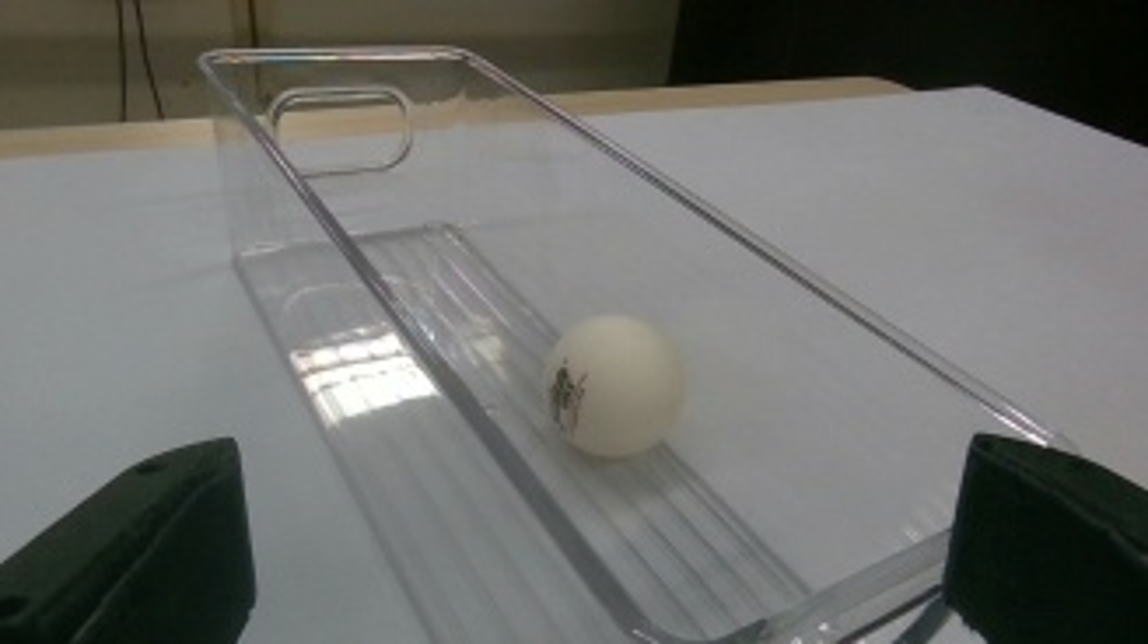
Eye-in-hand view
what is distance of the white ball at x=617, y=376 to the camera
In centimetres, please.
20.1 cm
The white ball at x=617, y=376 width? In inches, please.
1.5 in
